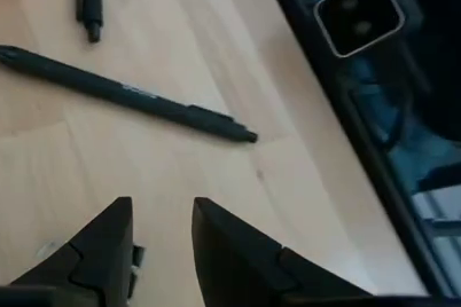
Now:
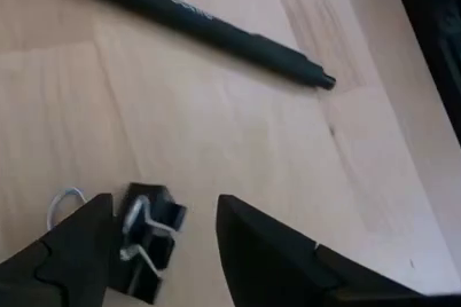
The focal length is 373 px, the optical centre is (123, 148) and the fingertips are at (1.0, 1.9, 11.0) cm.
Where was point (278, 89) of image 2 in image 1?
[213, 146]
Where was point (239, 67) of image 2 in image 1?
[180, 132]
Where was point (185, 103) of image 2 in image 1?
[139, 165]
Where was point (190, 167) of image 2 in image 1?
[147, 213]
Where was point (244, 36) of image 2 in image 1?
[182, 108]
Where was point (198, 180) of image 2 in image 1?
[154, 221]
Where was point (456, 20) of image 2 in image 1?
[353, 78]
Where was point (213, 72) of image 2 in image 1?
[161, 139]
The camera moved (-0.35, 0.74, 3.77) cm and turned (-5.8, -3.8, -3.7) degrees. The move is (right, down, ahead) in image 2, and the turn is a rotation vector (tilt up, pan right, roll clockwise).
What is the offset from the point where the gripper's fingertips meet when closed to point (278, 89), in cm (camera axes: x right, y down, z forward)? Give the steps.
Match in image 1: (213, 146)
Lens distortion: small
With the camera's turn undone = (213, 146) rotated by (5.8, 3.8, 3.7) degrees = (241, 114)
Shift in x = 241 - 278 = -37 px
Pixels from centre = 241 - 123 = 118 px
Depth = (focal length · move right - pixels from centre · move ahead) / shift = (373 · (-0.35) - 118 · 3.77) / (-37) = (-130.55 - 444.86) / (-37) = -575.41 / (-37) = 15.6 cm
Right of the camera = (x - centre x) · depth / focal length = (278 - 123) · 15.6 / 373 = 6.5 cm
Down from the camera = (y - centre y) · depth / focal length = (89 - 148) · 15.6 / 373 = -2.5 cm
From the fingertips = (right, down, depth) - fingertips = (6.5, -2.5, 15.6) - (1.0, 1.9, 11.0) = (5.5, -4.4, 4.6) cm
Would the fingertips close on that exact spot? no
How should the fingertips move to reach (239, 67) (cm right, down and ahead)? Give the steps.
Match in image 1: (180, 132)
Lens distortion: small
With the camera's turn undone = (180, 132) rotated by (5.8, 3.8, 3.7) degrees = (208, 98)
Shift in x = 208 - 239 = -31 px
Pixels from centre = 208 - 123 = 85 px
Depth = (focal length · move right - pixels from centre · move ahead) / shift = (373 · (-0.35) - 85 · 3.77) / (-31) = (-130.55 - 320.45) / (-31) = -451 / (-31) = 14.5 cm
Right of the camera = (x - centre x) · depth / focal length = (239 - 123) · 14.5 / 373 = 4.5 cm
Down from the camera = (y - centre y) · depth / focal length = (67 - 148) · 14.5 / 373 = -3.1 cm
From the fingertips = (right, down, depth) - fingertips = (4.5, -3.1, 14.5) - (1.0, 1.9, 11.0) = (3.5, -5.0, 3.5) cm
Would the fingertips close on that exact spot? no
